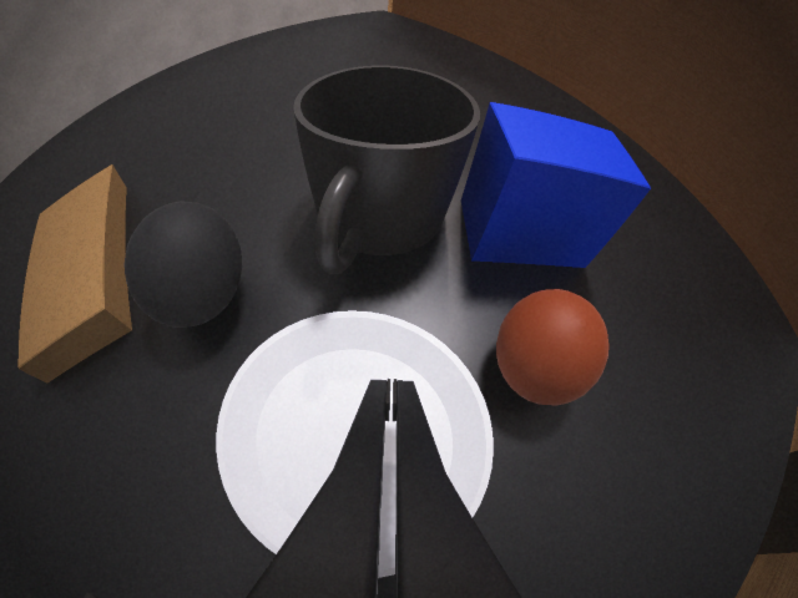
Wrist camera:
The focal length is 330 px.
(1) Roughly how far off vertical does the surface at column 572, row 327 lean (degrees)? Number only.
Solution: 79
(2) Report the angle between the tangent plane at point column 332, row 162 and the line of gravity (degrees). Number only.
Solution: 2
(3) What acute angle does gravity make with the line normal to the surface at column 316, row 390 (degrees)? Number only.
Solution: 0
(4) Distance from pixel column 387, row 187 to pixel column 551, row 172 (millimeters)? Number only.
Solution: 79
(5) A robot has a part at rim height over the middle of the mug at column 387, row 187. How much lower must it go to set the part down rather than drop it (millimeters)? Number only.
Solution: 77
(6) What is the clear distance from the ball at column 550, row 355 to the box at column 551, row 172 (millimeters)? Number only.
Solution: 40
